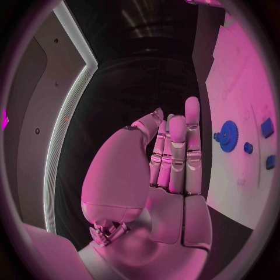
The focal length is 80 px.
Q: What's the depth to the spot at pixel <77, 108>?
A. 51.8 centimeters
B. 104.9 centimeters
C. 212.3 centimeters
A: B.
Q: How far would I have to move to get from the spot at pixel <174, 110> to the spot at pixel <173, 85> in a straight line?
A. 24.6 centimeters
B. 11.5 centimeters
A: A.
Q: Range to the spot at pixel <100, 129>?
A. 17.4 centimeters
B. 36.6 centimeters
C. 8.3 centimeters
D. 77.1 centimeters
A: D.
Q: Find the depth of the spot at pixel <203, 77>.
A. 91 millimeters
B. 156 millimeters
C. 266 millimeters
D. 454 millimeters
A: C.
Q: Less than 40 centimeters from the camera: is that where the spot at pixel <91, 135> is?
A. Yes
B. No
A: B.
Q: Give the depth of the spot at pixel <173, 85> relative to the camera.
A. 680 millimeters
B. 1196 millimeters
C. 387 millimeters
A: A.
